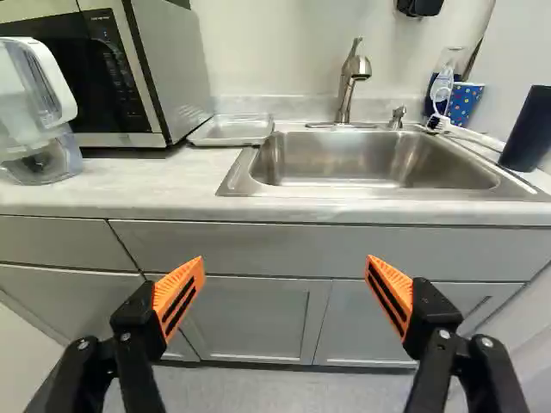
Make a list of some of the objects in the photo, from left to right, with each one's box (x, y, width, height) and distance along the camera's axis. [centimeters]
silver microwave: [0, 0, 214, 148]; 40.6 cm
gray cabinet: [109, 220, 442, 61]; 39.0 cm
gray cabinet: [182, 276, 149, 89]; 57.0 cm
clear plastic tray: [188, 114, 86, 32]; 69.8 cm
stainless steel sink: [217, 126, 331, 74]; 70.5 cm
gray cabinet: [314, 280, 208, 87]; 58.2 cm
metal faucet: [335, 37, 37, 87]; 47.9 cm
metal faucet: [387, 105, 19, 26]; 71.8 cm
clear plastic bottle: [424, 47, 40, 70]; 65.6 cm
blue polka dot cup: [446, 82, 40, 45]; 60.8 cm

